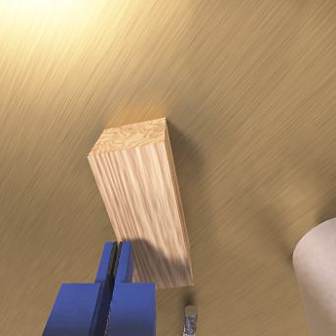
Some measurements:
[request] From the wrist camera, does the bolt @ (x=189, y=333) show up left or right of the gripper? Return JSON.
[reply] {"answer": "right"}
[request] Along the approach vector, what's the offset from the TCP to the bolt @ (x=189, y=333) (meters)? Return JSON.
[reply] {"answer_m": 0.034}
